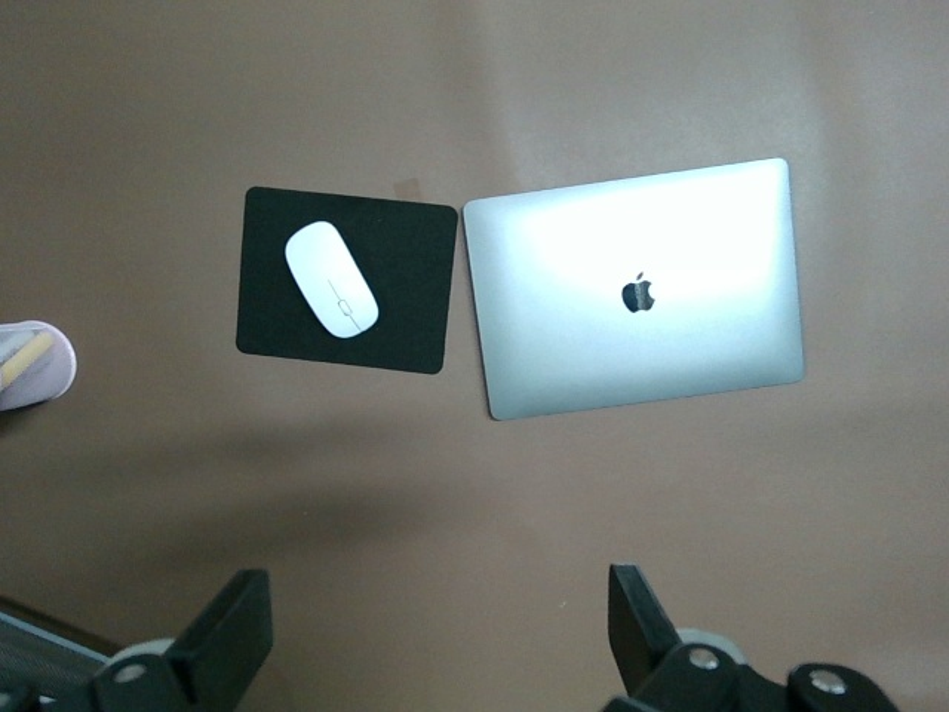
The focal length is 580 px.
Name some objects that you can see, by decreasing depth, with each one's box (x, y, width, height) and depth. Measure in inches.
- black mouse pad: [236, 187, 222, 187], 21.7 in
- silver laptop: [464, 159, 340, 261], 21.3 in
- white computer mouse: [285, 221, 95, 117], 21.1 in

